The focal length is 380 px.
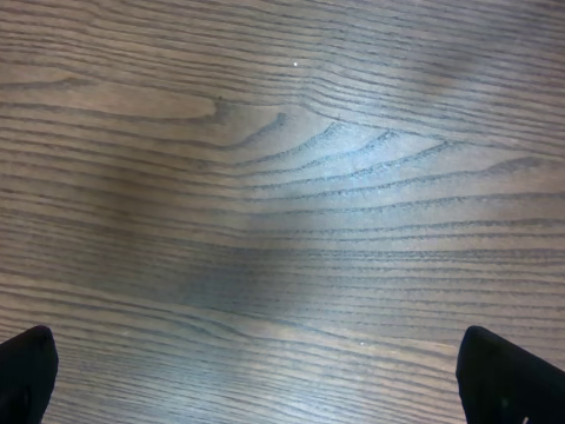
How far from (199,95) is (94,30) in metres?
0.069

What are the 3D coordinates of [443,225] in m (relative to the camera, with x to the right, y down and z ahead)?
(0.094, 0.008, 0.232)

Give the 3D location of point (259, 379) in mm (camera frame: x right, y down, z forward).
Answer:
(-15, 105, 238)

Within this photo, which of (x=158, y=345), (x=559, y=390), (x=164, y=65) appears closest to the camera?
(x=559, y=390)

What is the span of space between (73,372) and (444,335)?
0.232 metres

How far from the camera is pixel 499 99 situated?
224 mm

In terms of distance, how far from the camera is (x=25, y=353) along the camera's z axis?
0.078 m

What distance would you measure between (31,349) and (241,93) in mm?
169

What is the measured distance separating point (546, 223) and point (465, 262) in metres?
0.052

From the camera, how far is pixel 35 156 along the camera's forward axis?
0.693 ft

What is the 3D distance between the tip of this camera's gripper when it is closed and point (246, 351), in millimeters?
150

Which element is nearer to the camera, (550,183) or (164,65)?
(164,65)

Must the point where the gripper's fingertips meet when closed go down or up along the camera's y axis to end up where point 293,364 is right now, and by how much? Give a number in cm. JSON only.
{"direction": "down", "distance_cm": 6.1}

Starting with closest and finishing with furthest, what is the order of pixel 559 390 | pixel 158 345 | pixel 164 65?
pixel 559 390 → pixel 164 65 → pixel 158 345

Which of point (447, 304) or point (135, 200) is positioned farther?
point (447, 304)

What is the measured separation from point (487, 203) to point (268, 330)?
149 millimetres

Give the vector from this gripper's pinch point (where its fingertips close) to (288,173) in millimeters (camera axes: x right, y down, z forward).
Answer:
(12, -56, 127)

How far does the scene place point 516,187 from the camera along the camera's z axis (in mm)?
232

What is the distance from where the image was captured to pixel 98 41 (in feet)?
0.674

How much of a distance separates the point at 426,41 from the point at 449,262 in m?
0.127

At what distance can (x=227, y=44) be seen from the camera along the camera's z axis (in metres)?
0.211

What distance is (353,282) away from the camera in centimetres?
23.3

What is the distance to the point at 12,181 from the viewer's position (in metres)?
0.212

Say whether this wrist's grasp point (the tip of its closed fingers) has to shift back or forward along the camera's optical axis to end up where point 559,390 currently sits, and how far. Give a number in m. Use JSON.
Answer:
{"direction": "back", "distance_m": 0.028}

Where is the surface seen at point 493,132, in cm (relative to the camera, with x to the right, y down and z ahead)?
(12.0, -4.5, 22.7)

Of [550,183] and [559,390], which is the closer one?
[559,390]

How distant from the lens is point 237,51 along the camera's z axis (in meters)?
0.211
